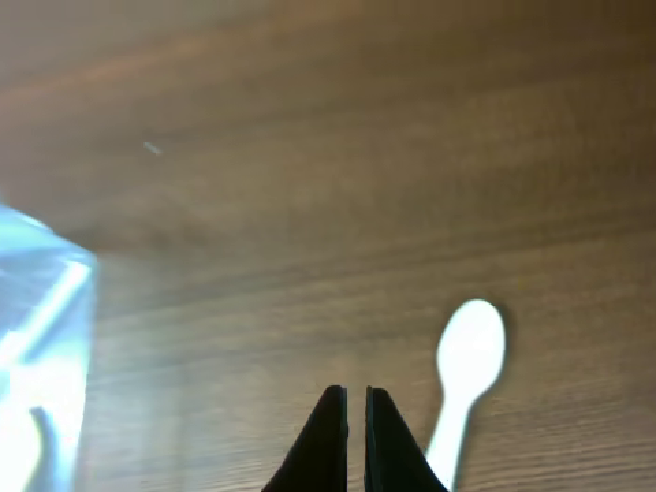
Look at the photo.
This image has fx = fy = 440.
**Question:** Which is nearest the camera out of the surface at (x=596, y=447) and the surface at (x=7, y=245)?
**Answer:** surface at (x=596, y=447)

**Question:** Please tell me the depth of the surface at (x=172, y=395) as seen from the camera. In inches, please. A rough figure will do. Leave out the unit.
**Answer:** 11

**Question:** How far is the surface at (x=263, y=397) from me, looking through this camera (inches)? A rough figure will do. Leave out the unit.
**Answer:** 11

